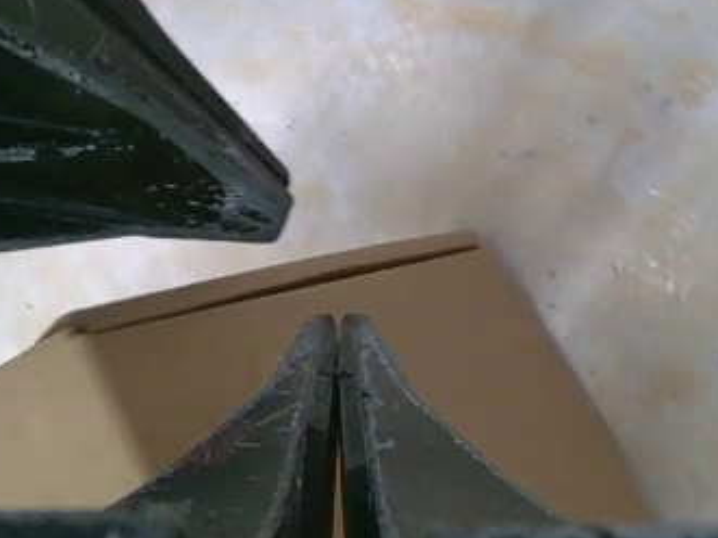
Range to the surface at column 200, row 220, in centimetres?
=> 17.0 cm
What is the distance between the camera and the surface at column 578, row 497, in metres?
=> 0.221 m
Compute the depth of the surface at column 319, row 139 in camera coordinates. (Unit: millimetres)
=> 287 mm
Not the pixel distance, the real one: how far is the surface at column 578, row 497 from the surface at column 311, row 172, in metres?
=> 0.125 m
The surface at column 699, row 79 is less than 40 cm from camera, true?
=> Yes
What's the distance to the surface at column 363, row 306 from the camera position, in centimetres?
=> 20.2 cm
